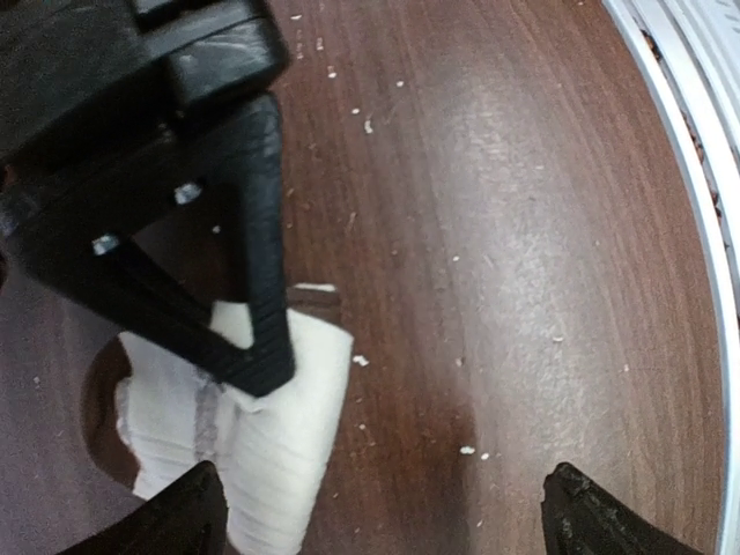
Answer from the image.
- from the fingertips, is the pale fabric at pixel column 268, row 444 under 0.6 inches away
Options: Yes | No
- No
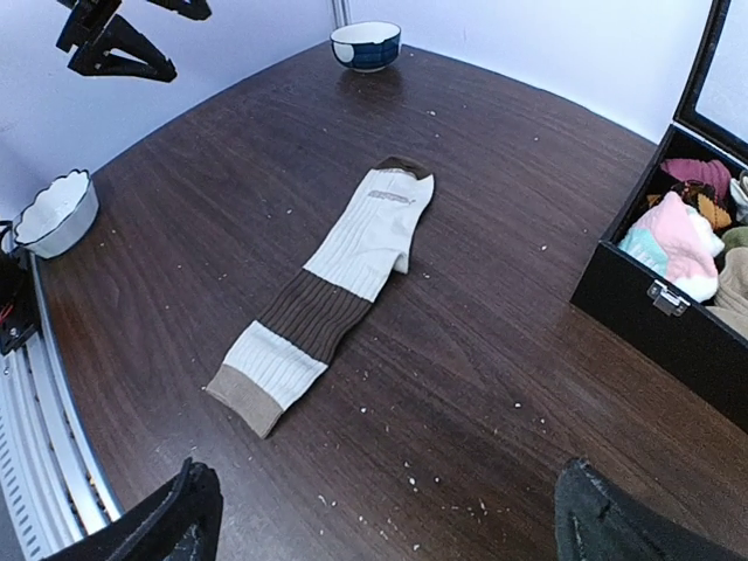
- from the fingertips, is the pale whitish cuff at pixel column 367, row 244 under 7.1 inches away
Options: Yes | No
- No
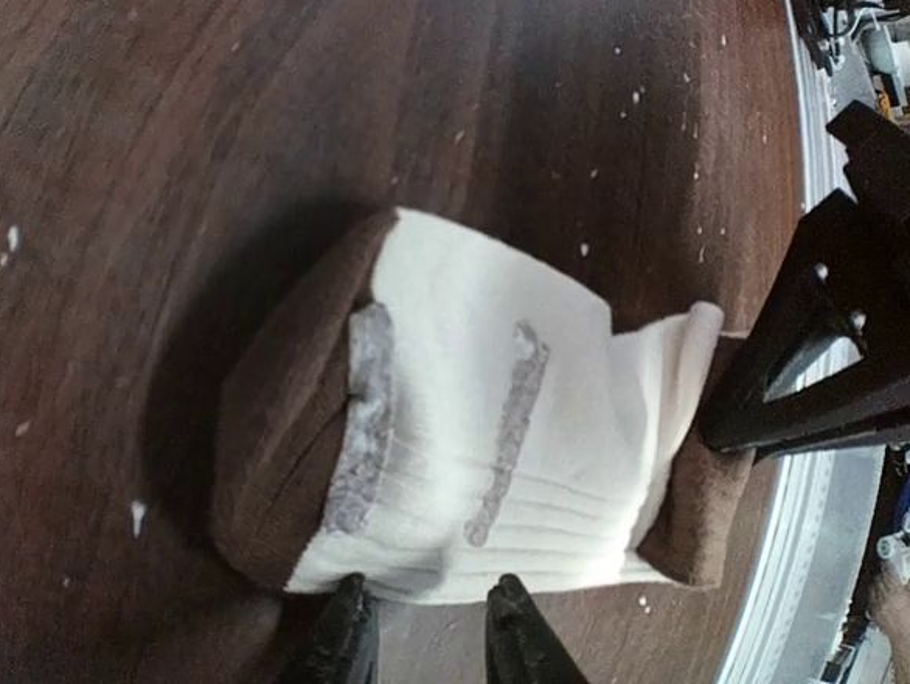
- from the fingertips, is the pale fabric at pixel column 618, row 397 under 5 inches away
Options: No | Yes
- Yes
